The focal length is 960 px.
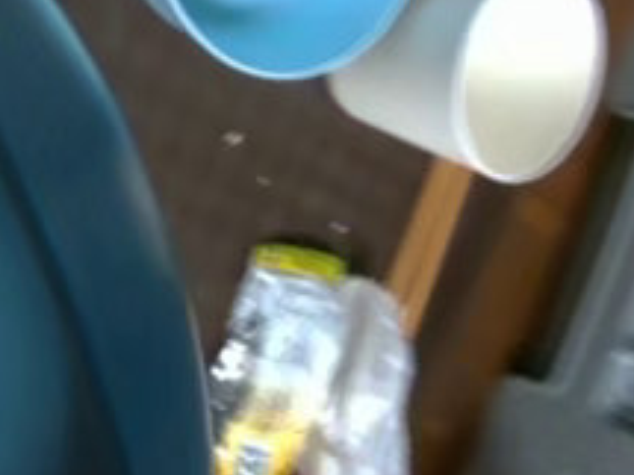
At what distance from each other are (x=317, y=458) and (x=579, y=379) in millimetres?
163

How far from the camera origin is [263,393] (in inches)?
16.37

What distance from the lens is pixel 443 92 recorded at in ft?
1.143

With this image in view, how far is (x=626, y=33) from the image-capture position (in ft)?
1.767

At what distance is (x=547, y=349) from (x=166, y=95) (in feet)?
0.903

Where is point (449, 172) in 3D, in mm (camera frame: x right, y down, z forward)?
(60, -30, 476)

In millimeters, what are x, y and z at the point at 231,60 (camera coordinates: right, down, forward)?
(-30, -60, 326)

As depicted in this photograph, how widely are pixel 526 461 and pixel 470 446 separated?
0.033 meters

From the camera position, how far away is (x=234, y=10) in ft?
1.197

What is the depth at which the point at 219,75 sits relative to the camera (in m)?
0.379

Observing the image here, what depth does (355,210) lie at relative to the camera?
1.461 feet

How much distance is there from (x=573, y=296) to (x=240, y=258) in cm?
20.9

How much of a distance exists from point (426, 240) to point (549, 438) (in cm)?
13.2

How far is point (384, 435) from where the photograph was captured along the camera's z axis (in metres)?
0.430

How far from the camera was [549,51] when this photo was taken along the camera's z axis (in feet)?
1.265

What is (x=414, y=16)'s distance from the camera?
0.368 m

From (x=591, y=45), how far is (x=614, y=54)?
166 mm

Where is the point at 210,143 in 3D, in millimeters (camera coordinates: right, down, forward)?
(-44, -38, 385)
